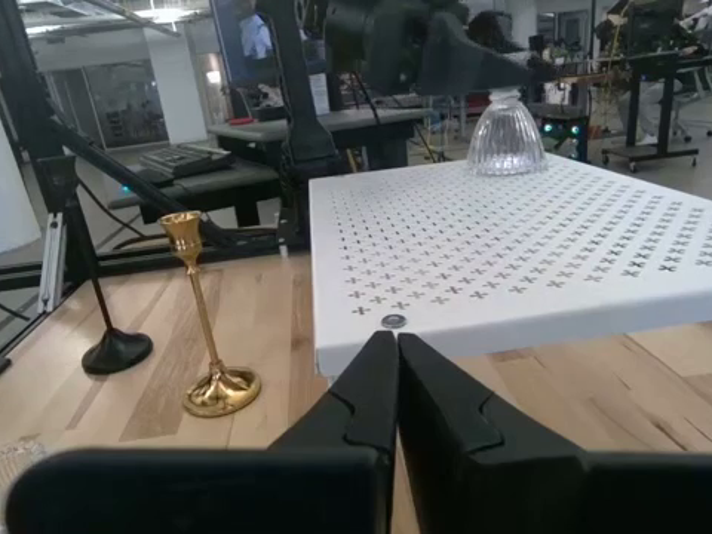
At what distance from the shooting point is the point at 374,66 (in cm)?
34.9

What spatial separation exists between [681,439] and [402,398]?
12.72 inches

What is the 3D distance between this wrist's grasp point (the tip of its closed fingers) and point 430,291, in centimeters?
9.2

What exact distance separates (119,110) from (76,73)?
34.9 cm

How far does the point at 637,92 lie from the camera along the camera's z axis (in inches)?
150.46

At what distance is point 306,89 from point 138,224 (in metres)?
0.524

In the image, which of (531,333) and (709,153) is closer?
(531,333)

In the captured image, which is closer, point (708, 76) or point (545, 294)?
point (545, 294)

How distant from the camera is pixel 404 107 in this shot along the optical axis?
1.351m

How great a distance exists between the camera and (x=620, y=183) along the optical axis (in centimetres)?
32.7

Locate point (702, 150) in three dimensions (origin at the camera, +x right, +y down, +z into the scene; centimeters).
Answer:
(317.3, -106.6, 439.5)

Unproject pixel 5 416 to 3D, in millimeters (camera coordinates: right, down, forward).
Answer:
(-319, 136, 428)

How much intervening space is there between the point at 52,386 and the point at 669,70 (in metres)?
4.599

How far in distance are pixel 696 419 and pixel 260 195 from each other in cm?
97.2

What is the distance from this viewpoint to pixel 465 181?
15.14 inches

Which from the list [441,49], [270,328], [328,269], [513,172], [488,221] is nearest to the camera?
[328,269]

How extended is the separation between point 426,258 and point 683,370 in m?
0.284

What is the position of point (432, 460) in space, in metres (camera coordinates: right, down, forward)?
(0.011, 0.029, 0.071)

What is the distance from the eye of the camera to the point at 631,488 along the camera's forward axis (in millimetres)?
35

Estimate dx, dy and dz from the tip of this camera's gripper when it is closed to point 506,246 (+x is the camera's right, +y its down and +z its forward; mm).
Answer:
(65, -29, 130)

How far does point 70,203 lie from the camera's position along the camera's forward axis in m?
0.727

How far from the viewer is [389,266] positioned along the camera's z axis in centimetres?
23.2

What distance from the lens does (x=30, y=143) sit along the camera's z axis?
68.1cm

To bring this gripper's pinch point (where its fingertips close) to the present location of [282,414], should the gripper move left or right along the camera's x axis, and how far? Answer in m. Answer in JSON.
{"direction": "left", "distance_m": 0.069}

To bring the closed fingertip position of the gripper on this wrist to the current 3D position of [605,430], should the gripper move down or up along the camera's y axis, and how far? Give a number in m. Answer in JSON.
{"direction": "down", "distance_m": 0.094}

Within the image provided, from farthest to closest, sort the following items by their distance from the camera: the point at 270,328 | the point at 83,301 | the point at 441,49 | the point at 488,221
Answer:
the point at 83,301 > the point at 270,328 > the point at 441,49 > the point at 488,221

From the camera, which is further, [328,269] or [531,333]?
[328,269]
